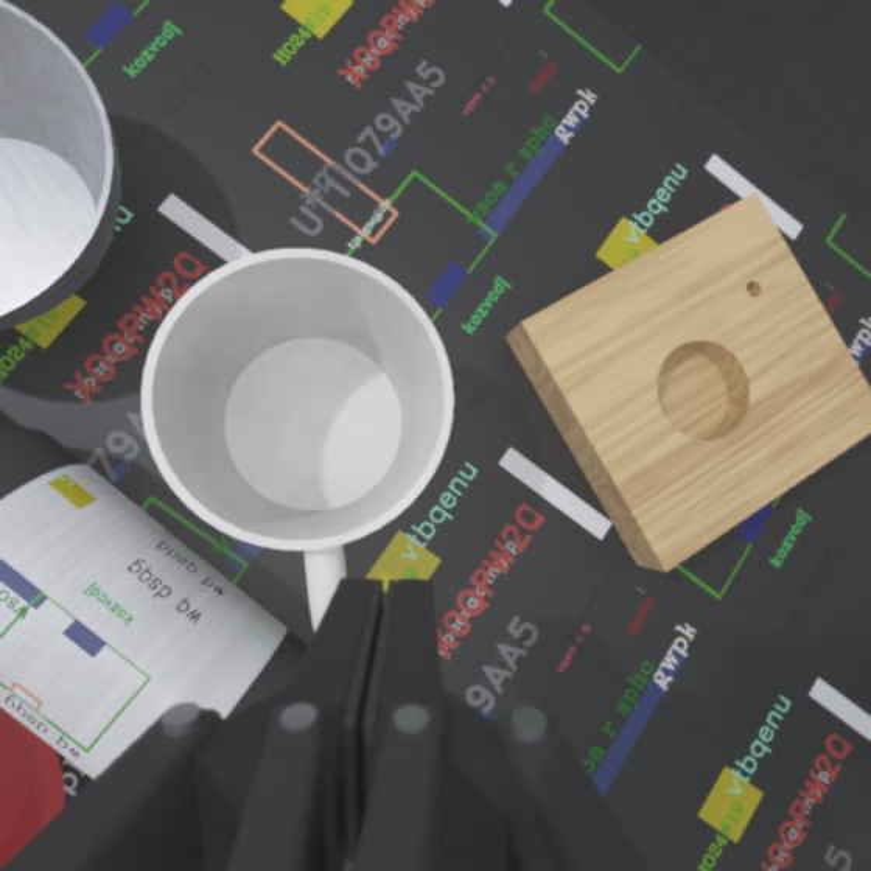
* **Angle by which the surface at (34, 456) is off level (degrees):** 65
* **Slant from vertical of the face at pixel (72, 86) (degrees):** 17
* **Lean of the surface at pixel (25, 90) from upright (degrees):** 29
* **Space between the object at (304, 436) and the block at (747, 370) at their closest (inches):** 1.7
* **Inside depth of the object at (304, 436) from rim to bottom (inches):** 2.4
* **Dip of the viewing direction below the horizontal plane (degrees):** 80
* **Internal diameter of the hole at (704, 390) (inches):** 1.5
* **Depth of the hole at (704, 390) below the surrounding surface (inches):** 0.5
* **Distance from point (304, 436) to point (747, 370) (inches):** 6.4
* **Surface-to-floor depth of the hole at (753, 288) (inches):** 0.2
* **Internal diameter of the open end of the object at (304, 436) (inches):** 2.8
